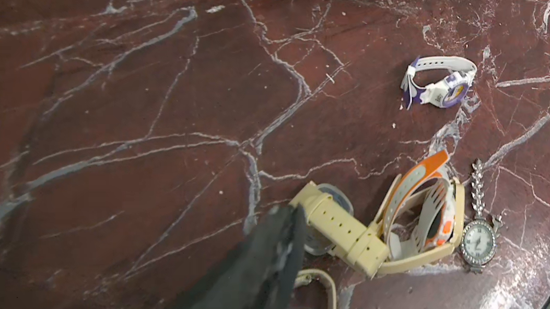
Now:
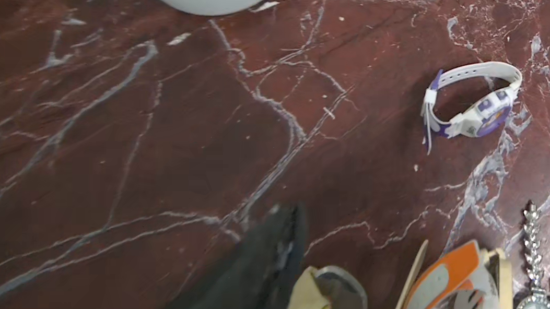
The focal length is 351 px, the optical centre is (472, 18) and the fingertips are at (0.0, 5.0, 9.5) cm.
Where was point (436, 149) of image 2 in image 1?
[410, 114]
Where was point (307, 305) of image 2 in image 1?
[315, 195]
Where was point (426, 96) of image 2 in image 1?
[407, 70]
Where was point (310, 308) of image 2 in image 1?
[318, 197]
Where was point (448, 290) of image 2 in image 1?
[425, 176]
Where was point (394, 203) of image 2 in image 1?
[375, 148]
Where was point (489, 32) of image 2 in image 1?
[453, 39]
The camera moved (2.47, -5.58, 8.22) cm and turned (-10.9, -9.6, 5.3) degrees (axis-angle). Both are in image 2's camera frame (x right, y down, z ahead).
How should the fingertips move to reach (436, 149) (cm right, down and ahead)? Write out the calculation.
In image 1: (410, 114)
Lens distortion: small
With the camera's turn undone = (410, 114) rotated by (10.9, 9.6, -5.3) degrees = (476, 47)
Parallax in y = 47 − 149 = -102 px
Pixels from centre = 47 − 18 = 29 px
Depth = (focal length × move down − pixels from centre × move ahead) ÷ parallax = (351 × (-5.58) − 29 × 8.22) ÷ (-102) = (-1958.58 − 238.38) ÷ (-102) = -2196.96 ÷ (-102) = 21.5 cm
Right of the camera ≈ -2.2 cm
Down from the camera ≈ 7.5 cm
From the fingertips = (right, down, depth) − fingertips = (-2.2, 7.5, 21.5) − (0.0, 5.0, 9.5) = (-2.2, 2.5, 12.0) cm
Between the fingers? no
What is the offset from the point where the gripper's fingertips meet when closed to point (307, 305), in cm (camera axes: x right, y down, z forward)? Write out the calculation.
In image 1: (315, 195)
Lens distortion: small
With the camera's turn undone = (315, 195) rotated by (10.9, 9.6, -5.3) degrees = (402, 120)
Parallax in y = 120 − 305 = -185 px
Pixels from centre = 120 − 18 = 102 px
Depth = (focal length × move down − pixels from centre × move ahead) ÷ parallax = (351 × (-5.58) − 102 × 8.22) ÷ (-185) = (-1958.58 − 838.44) ÷ (-185) = -2797.02 ÷ (-185) = 15.1 cm
Right of the camera ≈ -7.1 cm
Down from the camera ≈ 11.6 cm
From the fingertips = (right, down, depth) − fingertips = (-7.1, 11.6, 15.1) − (0.0, 5.0, 9.5) = (-7.1, 6.6, 5.6) cm
Between the fingers? no
